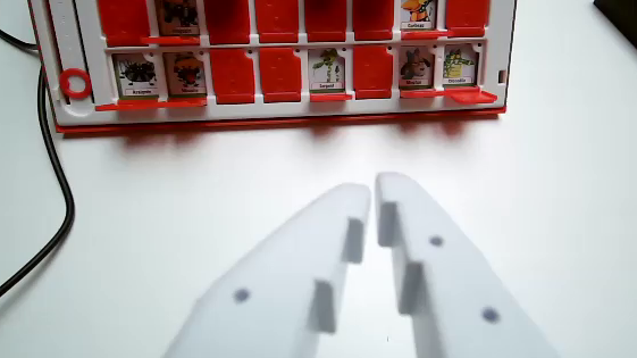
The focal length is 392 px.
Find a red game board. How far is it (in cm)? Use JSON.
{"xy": [283, 2], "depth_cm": 25.0}
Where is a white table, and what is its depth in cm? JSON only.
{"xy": [600, 230], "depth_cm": 24.8}
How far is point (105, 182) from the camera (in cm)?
25.0
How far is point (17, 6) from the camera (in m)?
0.329
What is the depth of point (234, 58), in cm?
25.6
